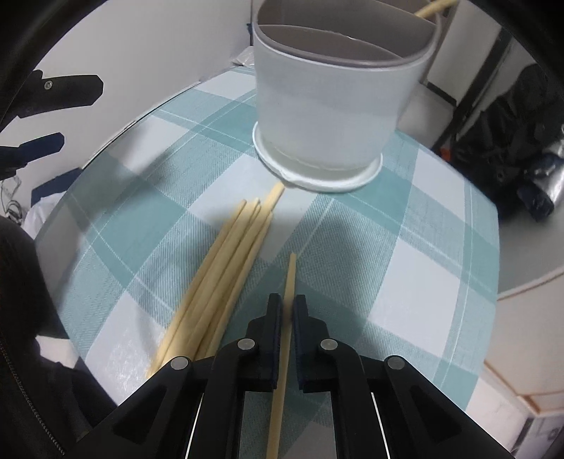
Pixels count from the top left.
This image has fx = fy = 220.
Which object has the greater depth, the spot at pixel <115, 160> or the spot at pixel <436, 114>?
The spot at pixel <436, 114> is the more distant one.
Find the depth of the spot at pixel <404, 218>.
About 164 millimetres.
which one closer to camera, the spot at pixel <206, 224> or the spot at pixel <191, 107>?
the spot at pixel <206, 224>
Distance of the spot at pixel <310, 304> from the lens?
Approximately 129 millimetres.
